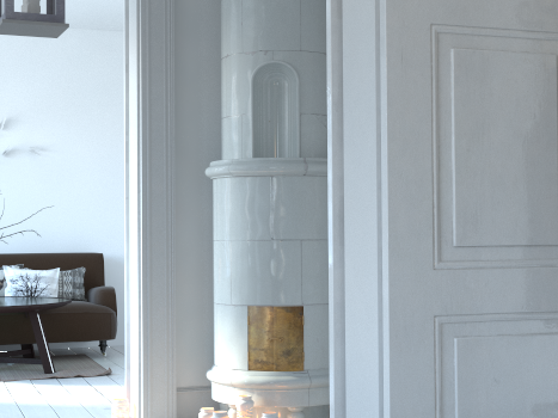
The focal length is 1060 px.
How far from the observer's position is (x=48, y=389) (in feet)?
22.2

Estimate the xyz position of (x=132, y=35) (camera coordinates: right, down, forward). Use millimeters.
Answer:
(-778, -921, 5634)

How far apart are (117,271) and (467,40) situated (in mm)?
7143

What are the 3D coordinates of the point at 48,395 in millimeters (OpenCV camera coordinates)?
(-1409, 1144, 6518)

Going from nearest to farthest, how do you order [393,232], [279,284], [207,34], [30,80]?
[393,232] → [279,284] → [207,34] → [30,80]

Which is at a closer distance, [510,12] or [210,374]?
[510,12]

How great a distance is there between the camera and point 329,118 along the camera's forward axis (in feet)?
9.55

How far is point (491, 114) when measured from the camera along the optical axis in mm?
2647

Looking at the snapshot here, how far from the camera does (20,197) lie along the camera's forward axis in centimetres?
920

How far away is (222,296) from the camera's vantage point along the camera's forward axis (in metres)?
5.26

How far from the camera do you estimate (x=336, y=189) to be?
2.89 metres

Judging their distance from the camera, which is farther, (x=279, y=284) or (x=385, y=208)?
(x=279, y=284)

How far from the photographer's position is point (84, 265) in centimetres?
910

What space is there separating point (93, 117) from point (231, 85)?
4.35m

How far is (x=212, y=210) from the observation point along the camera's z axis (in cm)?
563

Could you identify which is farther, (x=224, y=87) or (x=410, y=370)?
(x=224, y=87)

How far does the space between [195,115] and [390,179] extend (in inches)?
125

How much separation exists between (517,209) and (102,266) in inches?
270

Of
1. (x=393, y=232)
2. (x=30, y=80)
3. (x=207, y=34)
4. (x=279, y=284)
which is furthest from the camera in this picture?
(x=30, y=80)

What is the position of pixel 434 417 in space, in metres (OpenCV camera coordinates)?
(0.38, 0.51, 2.57)

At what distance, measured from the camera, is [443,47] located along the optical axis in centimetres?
262

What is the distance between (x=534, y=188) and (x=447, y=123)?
29 centimetres

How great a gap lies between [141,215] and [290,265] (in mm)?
880
